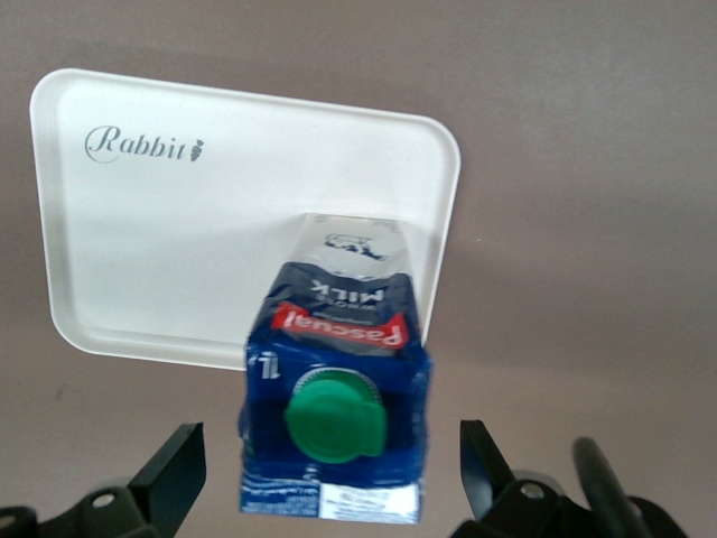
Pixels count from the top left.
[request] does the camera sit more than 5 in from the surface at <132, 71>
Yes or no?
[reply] Yes
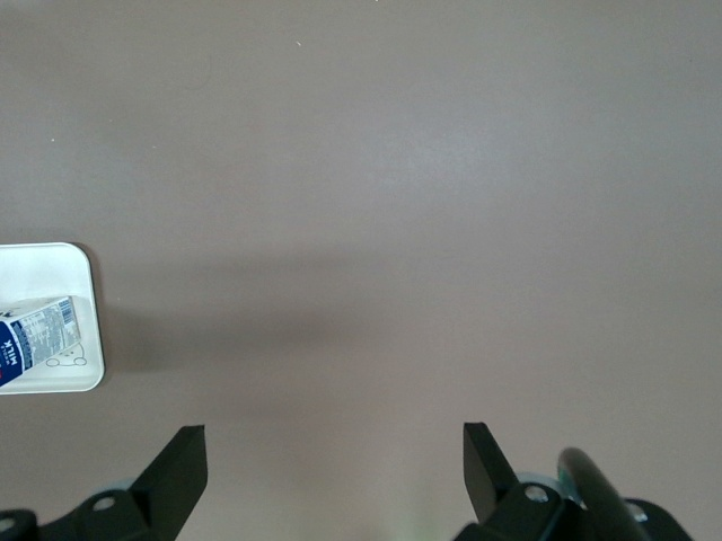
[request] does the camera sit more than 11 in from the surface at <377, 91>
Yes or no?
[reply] Yes
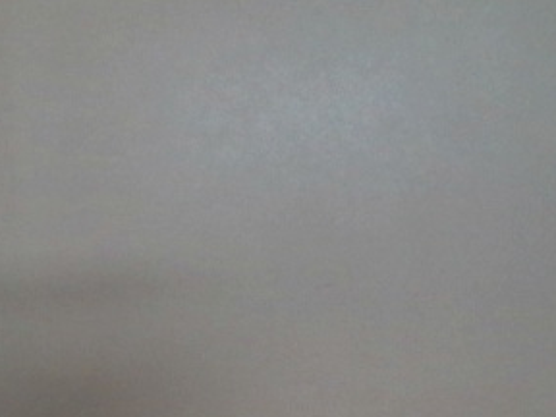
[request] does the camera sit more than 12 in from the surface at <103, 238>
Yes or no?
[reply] Yes
